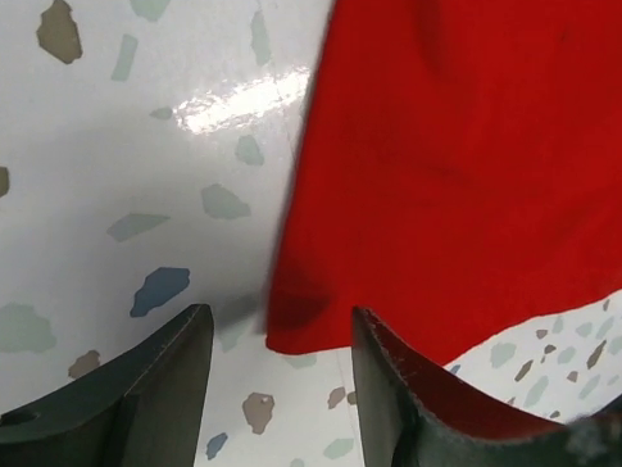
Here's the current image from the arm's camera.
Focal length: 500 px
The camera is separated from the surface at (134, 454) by 3.0 inches.
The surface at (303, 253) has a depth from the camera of 6.2 inches.
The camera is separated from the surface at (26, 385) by 5.2 inches.
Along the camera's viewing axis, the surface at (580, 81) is 7.4 inches out.
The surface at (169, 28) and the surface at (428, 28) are 2.9 inches apart.
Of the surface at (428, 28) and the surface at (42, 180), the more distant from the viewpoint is the surface at (428, 28).
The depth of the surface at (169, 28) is 4.5 inches.
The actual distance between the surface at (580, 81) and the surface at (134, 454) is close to 7.6 inches.
